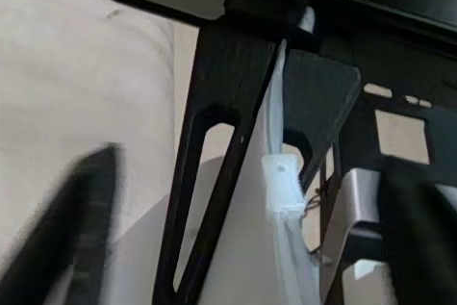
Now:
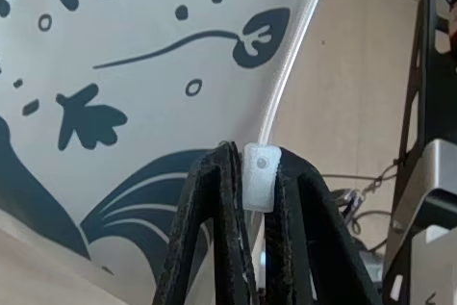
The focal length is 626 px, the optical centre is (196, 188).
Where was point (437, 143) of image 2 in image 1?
[354, 173]
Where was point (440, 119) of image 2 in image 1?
[353, 145]
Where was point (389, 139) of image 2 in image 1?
hidden
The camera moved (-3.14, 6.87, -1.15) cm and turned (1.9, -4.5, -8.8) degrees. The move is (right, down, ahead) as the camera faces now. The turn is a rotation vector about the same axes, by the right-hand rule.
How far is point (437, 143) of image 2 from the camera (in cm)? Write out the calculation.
In image 1: (354, 173)
Lens distortion: small
Without the rotation = (354, 173) rotated by (-1.9, 4.5, 8.8) degrees = (406, 222)
Shift in y = 222 - 143 = 79 px
Pixels from centre = 222 - 188 = 34 px
Depth = (focal length · move down - pixels from centre · move ahead) / shift = (626 · 6.87 - 34 · (-1.15)) / 79 = (4300.62 - (-39.1)) / 79 = 4339.72 / 79 = 54.9 cm
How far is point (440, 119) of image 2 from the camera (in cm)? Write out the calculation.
In image 1: (353, 145)
Lens distortion: small
Without the rotation = (353, 145) rotated by (-1.9, 4.5, 8.8) degrees = (409, 194)
Shift in y = 194 - 119 = 75 px
Pixels from centre = 194 - 188 = 6 px
Depth = (focal length · move down - pixels from centre · move ahead) / shift = (626 · 6.87 - 6 · (-1.15)) / 75 = (4300.62 - (-6.9)) / 75 = 4307.52 / 75 = 57.4 cm
